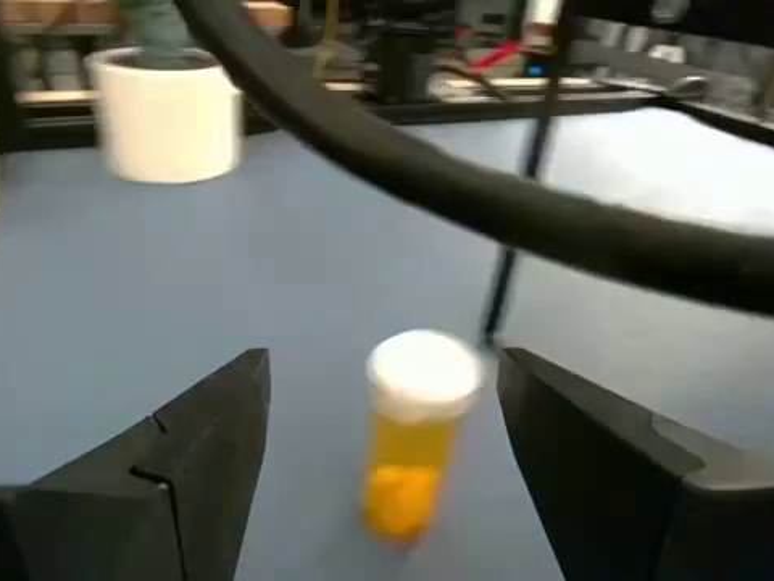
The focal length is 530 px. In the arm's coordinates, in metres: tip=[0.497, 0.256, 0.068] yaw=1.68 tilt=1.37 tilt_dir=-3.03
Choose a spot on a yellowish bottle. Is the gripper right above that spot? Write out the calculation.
Yellowish bottle: pixel (424, 368)
Going straight down, the gripper lands at: (372, 573)
Error right in the image ≈ 0.010 m
Error up in the image ≈ 0.020 m
Image right, in the arm's axes = (cos(yaw), sin(yaw)) = (cos(1.68), sin(1.68)) = (-0.109, 0.994)
Image up, in the arm's axes = (-sin(yaw), cos(yaw)) = (-0.994, -0.109)
Move = error right × image right + error up × image up = 0.010 × (-0.109, 0.994) + 0.020 × (-0.994, -0.109) = (-0.021, 0.008) m
New position = tip + move = (0.497, 0.256) + (-0.021, 0.008) = (0.476, 0.264) m
Length of the move = √((-0.021)² + 0.008²) = 0.022 m
Lined up (within 0.02 m)? 0.022 ≥ 0.02, so no
